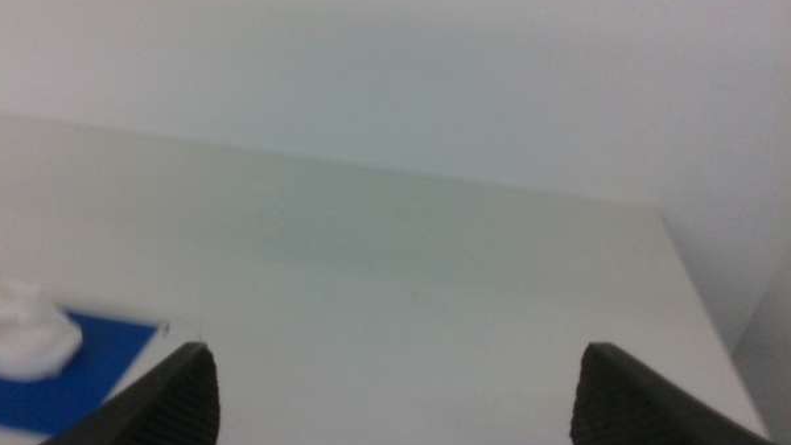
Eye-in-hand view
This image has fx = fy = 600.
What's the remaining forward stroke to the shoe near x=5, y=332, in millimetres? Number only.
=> 212
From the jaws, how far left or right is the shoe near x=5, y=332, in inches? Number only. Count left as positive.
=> 8.8
